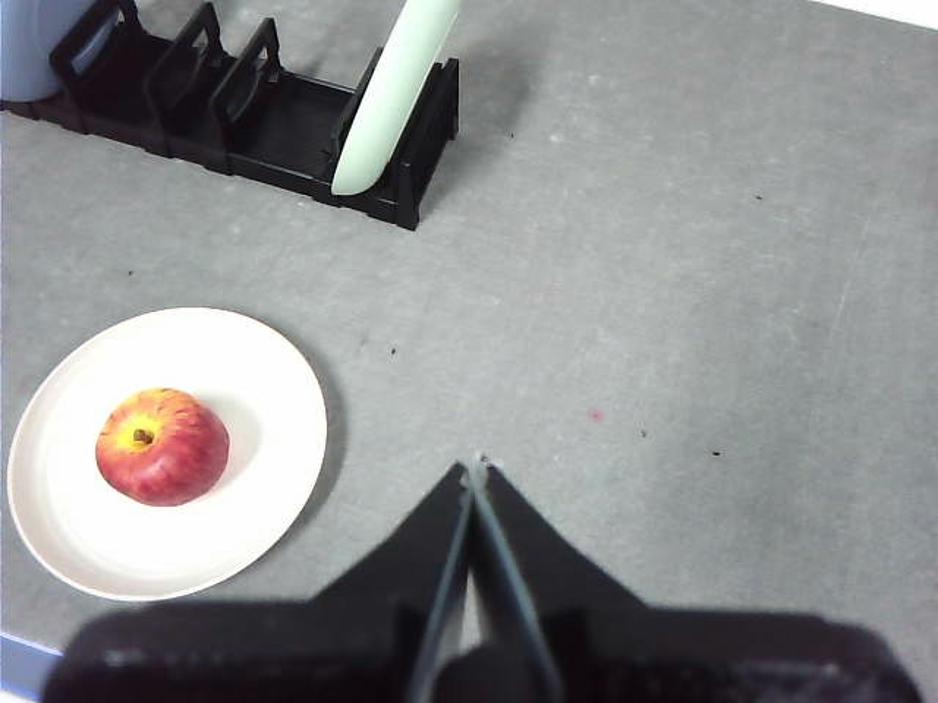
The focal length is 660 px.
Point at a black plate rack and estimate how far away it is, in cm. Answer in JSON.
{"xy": [178, 98], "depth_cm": 54.9}
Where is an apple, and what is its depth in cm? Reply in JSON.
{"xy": [161, 450], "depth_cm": 39.4}
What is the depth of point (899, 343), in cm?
52.5
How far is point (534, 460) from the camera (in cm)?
47.0
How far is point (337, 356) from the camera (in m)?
0.498
